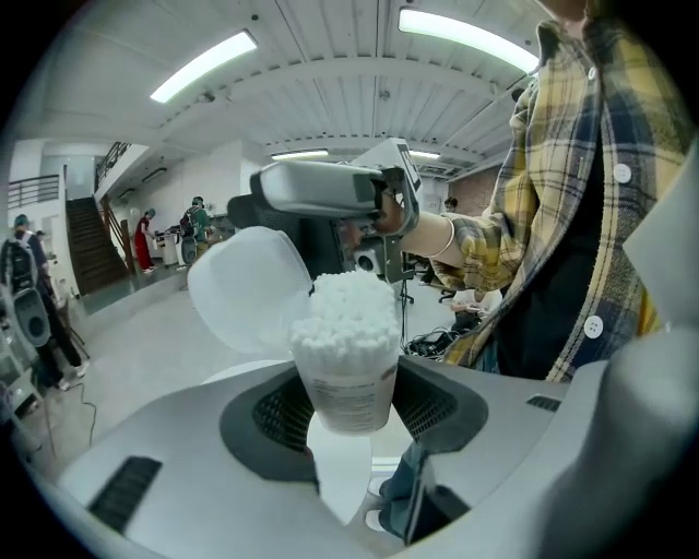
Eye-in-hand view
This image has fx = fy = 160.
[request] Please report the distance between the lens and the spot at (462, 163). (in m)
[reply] About 2.98m
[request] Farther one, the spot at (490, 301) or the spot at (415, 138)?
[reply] The spot at (415, 138)
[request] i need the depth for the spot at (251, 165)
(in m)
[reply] About 2.64m
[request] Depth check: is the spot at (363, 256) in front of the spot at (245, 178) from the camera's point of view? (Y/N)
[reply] Y
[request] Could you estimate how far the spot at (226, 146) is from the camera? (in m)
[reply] About 2.19m
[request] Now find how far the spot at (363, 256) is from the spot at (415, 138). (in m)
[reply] About 3.79m
